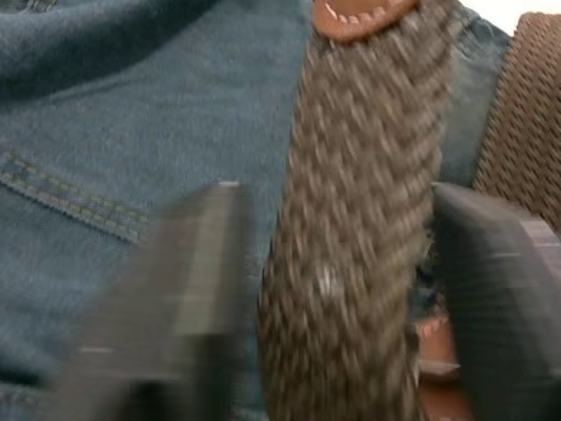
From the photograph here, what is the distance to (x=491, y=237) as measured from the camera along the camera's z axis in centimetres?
7.7

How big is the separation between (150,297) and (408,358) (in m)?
0.04

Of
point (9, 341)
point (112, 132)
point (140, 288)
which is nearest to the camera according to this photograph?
point (140, 288)

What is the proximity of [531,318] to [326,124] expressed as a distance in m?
0.04

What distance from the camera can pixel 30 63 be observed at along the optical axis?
0.669ft

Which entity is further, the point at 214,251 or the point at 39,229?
the point at 39,229

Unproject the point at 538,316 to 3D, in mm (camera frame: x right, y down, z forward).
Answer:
(29, 12, 63)

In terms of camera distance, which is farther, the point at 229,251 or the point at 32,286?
the point at 32,286

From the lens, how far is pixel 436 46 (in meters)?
0.08

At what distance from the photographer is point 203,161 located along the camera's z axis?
212 mm

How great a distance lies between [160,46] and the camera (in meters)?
0.23

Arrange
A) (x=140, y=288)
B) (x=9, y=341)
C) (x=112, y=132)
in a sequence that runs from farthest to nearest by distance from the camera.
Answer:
1. (x=112, y=132)
2. (x=9, y=341)
3. (x=140, y=288)

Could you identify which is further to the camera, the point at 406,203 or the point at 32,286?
the point at 32,286

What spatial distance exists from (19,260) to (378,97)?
0.14 metres

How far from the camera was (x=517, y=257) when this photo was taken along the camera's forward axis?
7.2 centimetres

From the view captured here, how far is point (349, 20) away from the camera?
9.0 centimetres

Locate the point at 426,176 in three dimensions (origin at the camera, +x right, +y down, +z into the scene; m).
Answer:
(0.021, -0.005, 0.079)

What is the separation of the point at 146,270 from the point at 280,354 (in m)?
0.02

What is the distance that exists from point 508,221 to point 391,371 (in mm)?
28

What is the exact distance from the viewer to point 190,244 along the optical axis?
0.251 feet

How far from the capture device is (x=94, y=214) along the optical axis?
19.3 centimetres

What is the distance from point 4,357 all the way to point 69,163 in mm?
68

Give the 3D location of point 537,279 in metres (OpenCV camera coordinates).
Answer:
(0.031, 0.008, 0.067)
